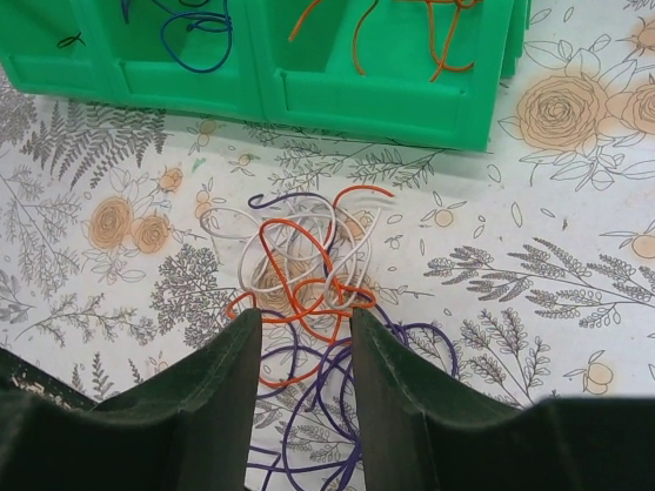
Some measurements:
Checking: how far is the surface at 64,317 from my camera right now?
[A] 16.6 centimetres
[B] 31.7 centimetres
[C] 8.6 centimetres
[B] 31.7 centimetres
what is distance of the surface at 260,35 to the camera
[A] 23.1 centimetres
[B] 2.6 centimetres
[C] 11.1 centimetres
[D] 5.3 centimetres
[A] 23.1 centimetres
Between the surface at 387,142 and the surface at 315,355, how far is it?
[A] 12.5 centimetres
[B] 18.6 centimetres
[A] 12.5 centimetres
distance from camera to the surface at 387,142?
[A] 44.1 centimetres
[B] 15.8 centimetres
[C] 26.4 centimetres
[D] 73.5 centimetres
[C] 26.4 centimetres
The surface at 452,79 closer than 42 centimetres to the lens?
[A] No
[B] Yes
[B] Yes
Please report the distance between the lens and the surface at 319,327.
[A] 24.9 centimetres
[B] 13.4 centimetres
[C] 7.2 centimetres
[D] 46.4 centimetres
[A] 24.9 centimetres
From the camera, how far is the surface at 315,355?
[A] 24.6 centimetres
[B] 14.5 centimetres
[A] 24.6 centimetres
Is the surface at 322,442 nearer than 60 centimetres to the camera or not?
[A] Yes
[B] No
[A] Yes
